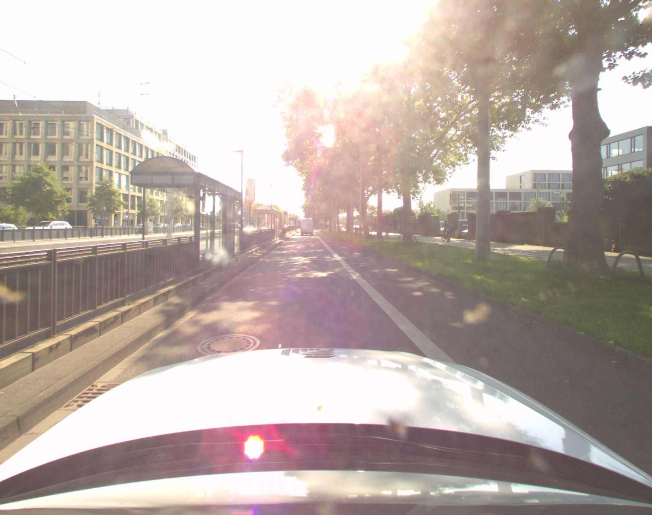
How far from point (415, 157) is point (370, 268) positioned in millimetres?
19271

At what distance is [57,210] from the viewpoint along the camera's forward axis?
3348cm

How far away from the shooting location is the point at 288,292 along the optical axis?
745 cm

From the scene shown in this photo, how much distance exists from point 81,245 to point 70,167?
44.5 m

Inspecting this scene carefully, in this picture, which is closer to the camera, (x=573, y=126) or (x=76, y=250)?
(x=573, y=126)

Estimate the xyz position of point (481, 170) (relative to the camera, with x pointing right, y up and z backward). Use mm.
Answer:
(6140, 3476, -13314)

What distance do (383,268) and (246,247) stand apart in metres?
6.74

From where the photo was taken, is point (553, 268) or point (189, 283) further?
point (553, 268)

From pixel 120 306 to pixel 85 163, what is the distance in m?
60.9

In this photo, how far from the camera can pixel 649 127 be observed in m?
49.7

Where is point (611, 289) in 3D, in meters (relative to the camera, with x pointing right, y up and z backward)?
(5.66, -0.59, -7.09)

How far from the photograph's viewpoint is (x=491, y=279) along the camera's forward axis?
26.9ft

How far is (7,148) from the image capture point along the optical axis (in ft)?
162

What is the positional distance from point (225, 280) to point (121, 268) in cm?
390

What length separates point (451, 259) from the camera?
42.4 feet

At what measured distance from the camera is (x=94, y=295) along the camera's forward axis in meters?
4.18

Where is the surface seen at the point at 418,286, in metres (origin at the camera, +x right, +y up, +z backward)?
(2.16, -0.66, -8.08)

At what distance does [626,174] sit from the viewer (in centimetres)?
1688

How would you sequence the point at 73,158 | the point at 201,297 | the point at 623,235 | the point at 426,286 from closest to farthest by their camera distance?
the point at 201,297 → the point at 426,286 → the point at 623,235 → the point at 73,158

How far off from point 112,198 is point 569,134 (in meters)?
51.1

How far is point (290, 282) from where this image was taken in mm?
8549

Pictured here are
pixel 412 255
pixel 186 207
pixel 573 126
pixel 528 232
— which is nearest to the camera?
pixel 573 126

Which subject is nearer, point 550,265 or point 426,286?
point 426,286
